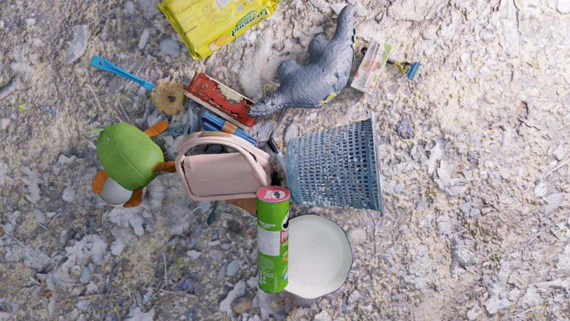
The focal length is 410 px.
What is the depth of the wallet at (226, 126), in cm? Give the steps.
Opposite edges: (200, 118), (256, 144)
Physical size parallel to the image plane ≈ 13.9 cm
Apparent size = √((256 - 200)² + (144 - 118)²) = 62 px
Depth = focal length · physical size / apparent size = 410 · 13.9 / 62 = 91.9 cm
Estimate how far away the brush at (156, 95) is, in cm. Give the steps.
Opposite edges: (90, 64), (184, 95)
Physical size parallel to the image plane ≈ 23.3 cm
Apparent size = √((184 - 90)² + (95 - 64)²) = 99 px
Depth = focal length · physical size / apparent size = 410 · 23.3 / 99 = 96.5 cm
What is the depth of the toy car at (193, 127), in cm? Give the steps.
Opposite edges: (193, 100), (191, 155)
Physical size parallel to the image plane ≈ 12.8 cm
Apparent size = √((193 - 191)² + (155 - 100)²) = 55 px
Depth = focal length · physical size / apparent size = 410 · 12.8 / 55 = 95.4 cm
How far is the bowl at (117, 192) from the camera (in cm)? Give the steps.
Opposite edges: (104, 183), (145, 194)
Physical size parallel to the image plane ≈ 10.0 cm
Apparent size = √((145 - 104)² + (194 - 183)²) = 42 px
Depth = focal length · physical size / apparent size = 410 · 10.0 / 42 = 97.6 cm
